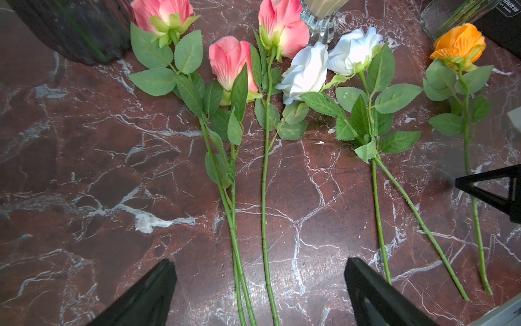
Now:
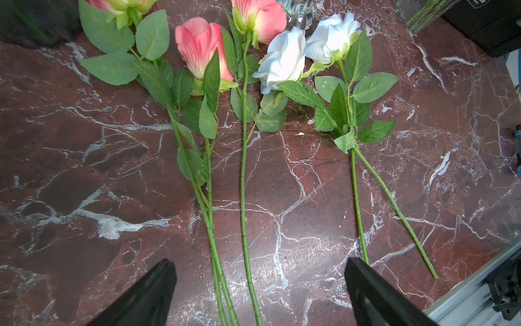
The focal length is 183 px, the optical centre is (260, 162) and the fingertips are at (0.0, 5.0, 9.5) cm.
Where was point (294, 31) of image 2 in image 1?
[317, 46]
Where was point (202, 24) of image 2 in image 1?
[233, 42]
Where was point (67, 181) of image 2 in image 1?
[112, 179]
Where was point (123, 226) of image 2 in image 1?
[156, 222]
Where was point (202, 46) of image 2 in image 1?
[232, 61]
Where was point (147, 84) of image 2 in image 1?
[183, 95]
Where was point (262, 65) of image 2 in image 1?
[286, 77]
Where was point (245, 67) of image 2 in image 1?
[269, 79]
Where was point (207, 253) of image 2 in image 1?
[229, 252]
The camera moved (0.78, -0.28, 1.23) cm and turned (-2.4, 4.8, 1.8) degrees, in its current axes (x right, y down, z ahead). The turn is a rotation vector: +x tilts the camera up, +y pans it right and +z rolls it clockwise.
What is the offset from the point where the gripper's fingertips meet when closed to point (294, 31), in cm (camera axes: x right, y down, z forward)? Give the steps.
Match in image 1: (317, 46)
Lens distortion: small
Corrected for the turn = (317, 46) rotated by (2.4, -4.8, -1.8) degrees = (298, 36)
Parallax in y = 36 - 31 = 5 px, too small to triangulate
Estimated depth ≈ 21.1 cm
Right of the camera ≈ 4.0 cm
Down from the camera ≈ -14.1 cm
From the fingertips = (right, down, depth) - fingertips = (4.0, -14.1, 21.1) - (0.0, 5.0, 9.5) = (4.0, -19.1, 11.6) cm
If I closed now, would that point be between the fingertips? no
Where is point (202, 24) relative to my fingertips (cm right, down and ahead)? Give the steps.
Match in image 1: (233, 42)
Lens distortion: small
Corrected for the turn = (233, 42) rotated by (2.4, -4.8, -1.8) degrees = (212, 30)
Parallax in x = 212 - 202 = 10 px
Pixels from centre = 212 - 260 = -48 px
Depth = (focal length · move right - pixels from centre · move ahead) / parallax = (183 · 0.78 - (-48) · 1.23) / 10 = (142.74 - (-59.04)) / 10 = 201.78 / 10 = 20.2 cm
Right of the camera ≈ -6.4 cm
Down from the camera ≈ -14.2 cm
From the fingertips = (right, down, depth) - fingertips = (-6.4, -14.2, 20.2) - (0.0, 5.0, 9.5) = (-6.4, -19.2, 10.7) cm
If I closed now, would that point be between the fingertips? no
